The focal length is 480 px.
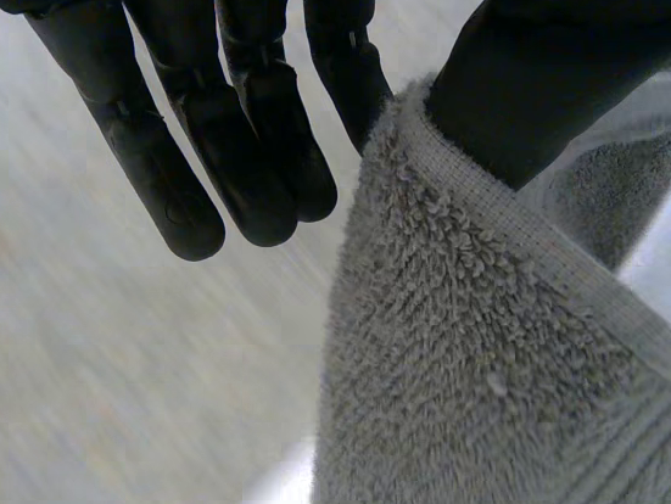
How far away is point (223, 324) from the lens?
1.798ft

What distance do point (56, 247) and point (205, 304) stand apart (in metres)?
0.17

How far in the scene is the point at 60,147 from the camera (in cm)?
52.0

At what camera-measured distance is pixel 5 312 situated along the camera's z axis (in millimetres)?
481

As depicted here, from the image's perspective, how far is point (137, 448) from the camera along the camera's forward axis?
50.2cm

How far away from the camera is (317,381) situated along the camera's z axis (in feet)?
1.88

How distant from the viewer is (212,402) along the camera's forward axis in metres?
0.53

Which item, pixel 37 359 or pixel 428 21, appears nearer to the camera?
pixel 37 359

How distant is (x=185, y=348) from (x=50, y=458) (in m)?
0.17

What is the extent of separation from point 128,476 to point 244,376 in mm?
156

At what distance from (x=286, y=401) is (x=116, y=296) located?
0.743ft

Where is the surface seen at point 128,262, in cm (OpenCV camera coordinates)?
(-23.1, 1.2, 52.5)

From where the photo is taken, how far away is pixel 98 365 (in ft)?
1.64

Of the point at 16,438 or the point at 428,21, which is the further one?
the point at 428,21

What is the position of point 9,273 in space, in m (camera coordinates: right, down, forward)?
(-0.342, 0.022, 0.487)

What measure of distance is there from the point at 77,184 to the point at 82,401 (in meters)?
0.23

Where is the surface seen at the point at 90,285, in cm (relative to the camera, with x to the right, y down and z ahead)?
(-26.6, 3.6, 51.0)

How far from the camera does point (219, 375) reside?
0.54m

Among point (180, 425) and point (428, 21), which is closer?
point (180, 425)

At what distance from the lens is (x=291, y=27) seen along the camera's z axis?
2.064ft

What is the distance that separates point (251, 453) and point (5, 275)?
32.6 cm
